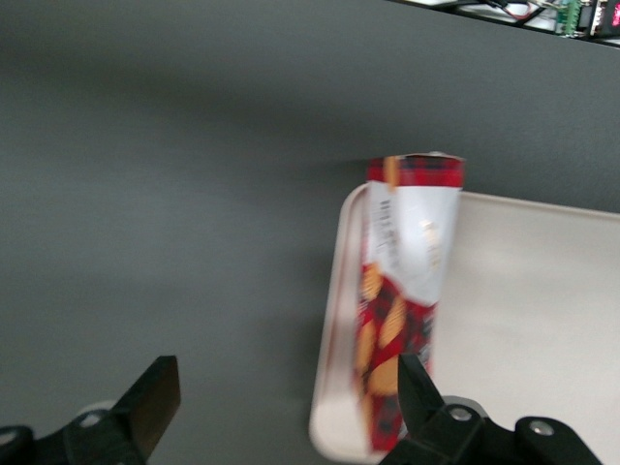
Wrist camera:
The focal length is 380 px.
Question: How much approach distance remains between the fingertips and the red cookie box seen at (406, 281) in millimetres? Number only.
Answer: 80

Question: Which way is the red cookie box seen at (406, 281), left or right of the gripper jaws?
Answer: right

